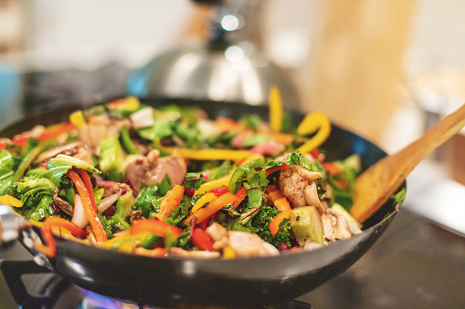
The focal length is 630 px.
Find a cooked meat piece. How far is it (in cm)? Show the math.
Position in the image: (100, 130)
Edges: (79, 139), (127, 119)
Span in pixels = √((127 - 79)² + (139 - 119)²) = 52 px
True span ≈ 4.6 cm
Depth = focal length · true span / span in pixels = 630 · 4.6 / 52 = 55.7 cm
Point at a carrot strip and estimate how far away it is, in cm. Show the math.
Position in the image: (89, 206)
Edges: (71, 169), (103, 241)
Span in pixels = √((103 - 71)² + (241 - 169)²) = 79 px
True span ≈ 6.0 cm
Depth = focal length · true span / span in pixels = 630 · 6.0 / 79 = 47.8 cm
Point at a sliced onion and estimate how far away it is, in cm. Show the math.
Position in the image: (79, 213)
Edges: (76, 194), (81, 228)
Span in pixels = √((81 - 76)² + (228 - 194)²) = 34 px
True span ≈ 2.6 cm
Depth = focal length · true span / span in pixels = 630 · 2.6 / 34 = 48.2 cm
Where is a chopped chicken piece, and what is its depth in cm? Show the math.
Position in the image: (334, 226)
Edges: (324, 211), (343, 239)
Span in pixels = √((343 - 324)² + (239 - 211)²) = 34 px
True span ≈ 2.7 cm
Depth = focal length · true span / span in pixels = 630 · 2.7 / 34 = 50.0 cm
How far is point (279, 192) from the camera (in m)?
0.513
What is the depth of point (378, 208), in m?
0.541
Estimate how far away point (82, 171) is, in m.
0.497
